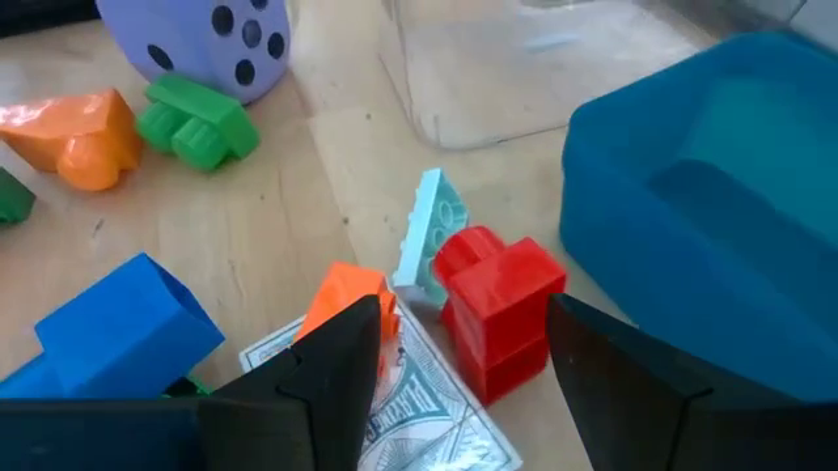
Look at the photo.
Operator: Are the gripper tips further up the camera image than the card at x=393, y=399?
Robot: Yep.
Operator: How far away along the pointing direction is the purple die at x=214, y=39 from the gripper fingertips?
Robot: 17 centimetres.
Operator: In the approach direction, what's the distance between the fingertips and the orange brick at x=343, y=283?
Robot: 3 centimetres.
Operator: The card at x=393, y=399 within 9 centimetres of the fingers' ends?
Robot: Yep.
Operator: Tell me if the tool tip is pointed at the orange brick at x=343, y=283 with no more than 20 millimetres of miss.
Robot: Nope.
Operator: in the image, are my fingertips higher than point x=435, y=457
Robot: Yep.
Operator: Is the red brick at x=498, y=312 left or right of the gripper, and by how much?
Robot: Right by 1 centimetre.
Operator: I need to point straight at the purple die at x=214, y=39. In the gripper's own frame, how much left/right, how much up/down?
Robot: Shift 13 centimetres left and 8 centimetres up.
